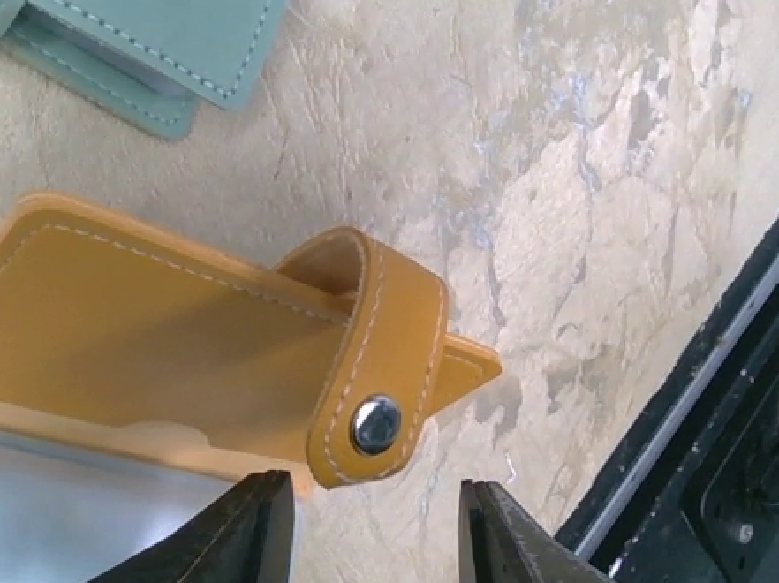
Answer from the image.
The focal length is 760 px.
Find the left/right offset of the teal wallet relative to the tips of the gripper. Report lengths in centimetres. Return JSON. Count left as positive.
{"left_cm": 4.4}
Tell me whether the jaws would still fall short of the teal wallet once pushed 2 cm along their axis. Return JSON.
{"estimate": true}
